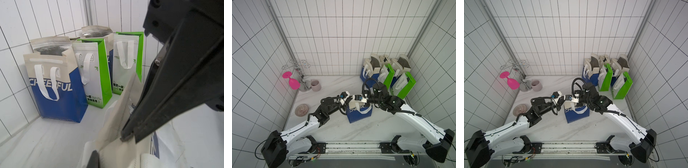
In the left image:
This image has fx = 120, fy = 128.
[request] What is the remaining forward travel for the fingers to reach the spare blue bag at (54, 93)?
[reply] 32.9 centimetres
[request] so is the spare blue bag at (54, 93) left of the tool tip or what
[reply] yes
